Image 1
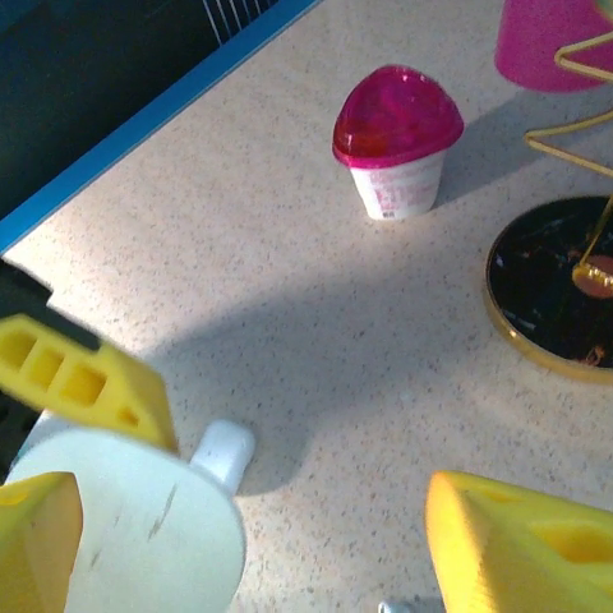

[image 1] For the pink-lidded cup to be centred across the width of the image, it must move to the left.
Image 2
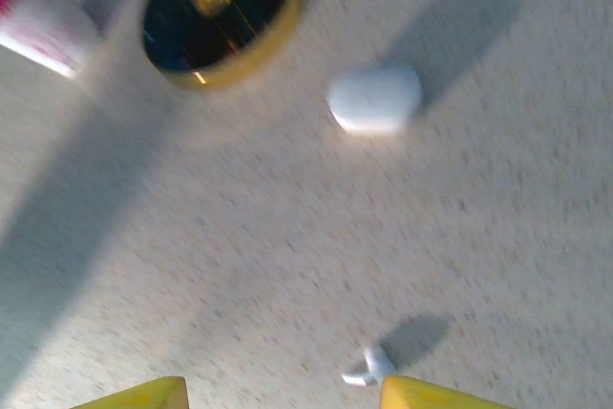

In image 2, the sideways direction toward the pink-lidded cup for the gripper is left.
